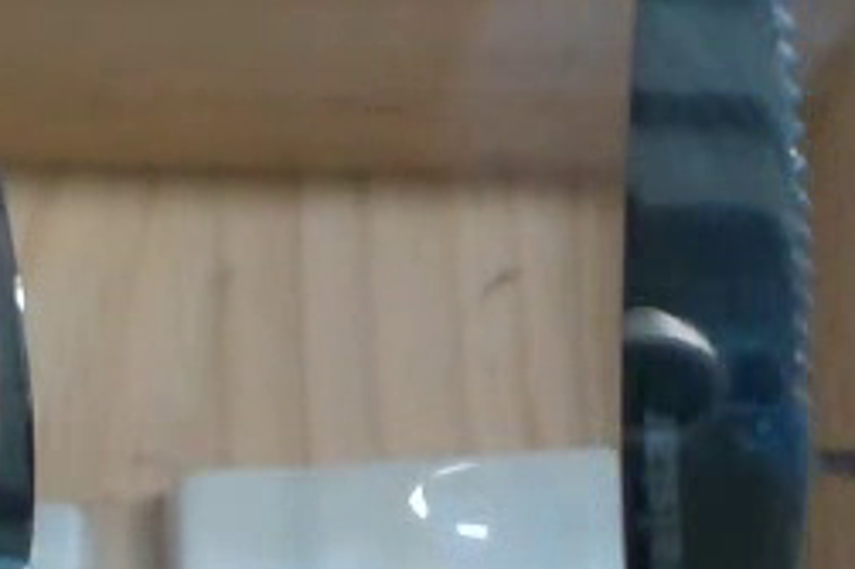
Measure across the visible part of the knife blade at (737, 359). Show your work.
True size ≈ 1.5 cm
Opposite edges: (625, 359), (805, 359)
Size in the image = 805 - 625 = 180 px
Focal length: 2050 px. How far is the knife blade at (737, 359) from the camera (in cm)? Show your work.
Distance = focal length * true size / size in the image = 2050 * 1.5 / 180 = 17.1 cm
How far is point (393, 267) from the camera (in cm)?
35.7
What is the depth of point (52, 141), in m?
0.345
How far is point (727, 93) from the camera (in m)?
0.168
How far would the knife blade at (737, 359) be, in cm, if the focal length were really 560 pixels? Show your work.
Distance = focal length * true size / size in the image = 560 * 1.5 / 180 = 4.7 cm
